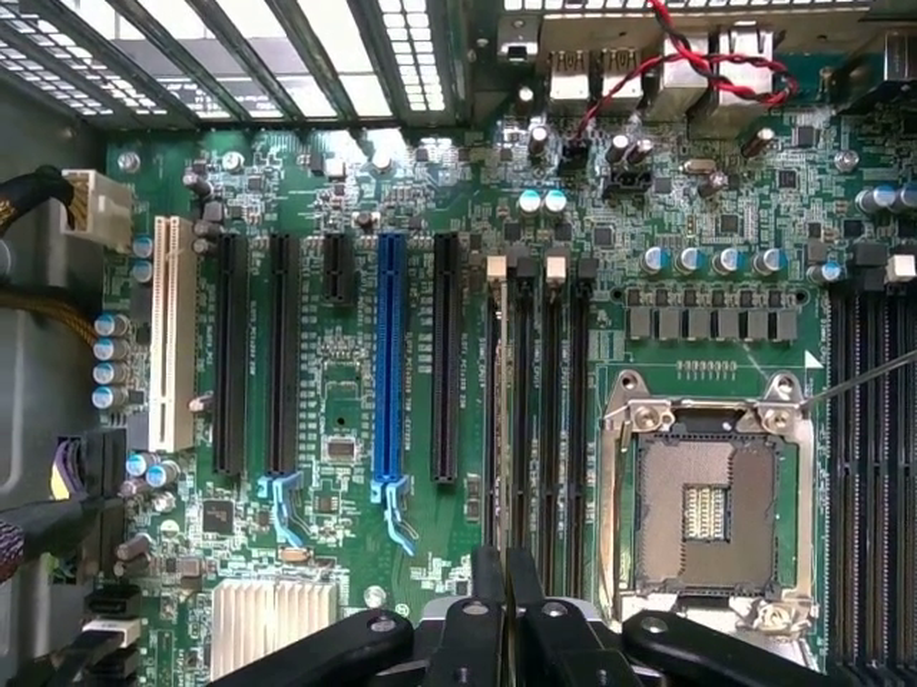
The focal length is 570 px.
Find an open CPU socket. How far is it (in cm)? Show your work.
Location: (705, 510)
Opposite edges: (603, 517), (811, 518)
Span in the image = sqrt((811 - 603)^2 + (518 - 517)^2) = 208 px
Physical span ≈ 7.5 cm
Depth = focal length * physical span / span in the image = 570 * 7.5 / 208 = 20.6 cm
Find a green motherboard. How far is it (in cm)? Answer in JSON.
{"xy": [343, 430], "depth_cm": 21.4}
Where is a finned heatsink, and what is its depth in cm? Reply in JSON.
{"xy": [271, 621], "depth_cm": 20.7}
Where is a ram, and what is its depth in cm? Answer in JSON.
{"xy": [499, 415], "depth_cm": 20.9}
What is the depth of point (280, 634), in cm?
20.6
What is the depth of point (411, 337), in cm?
21.4
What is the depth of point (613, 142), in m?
0.199
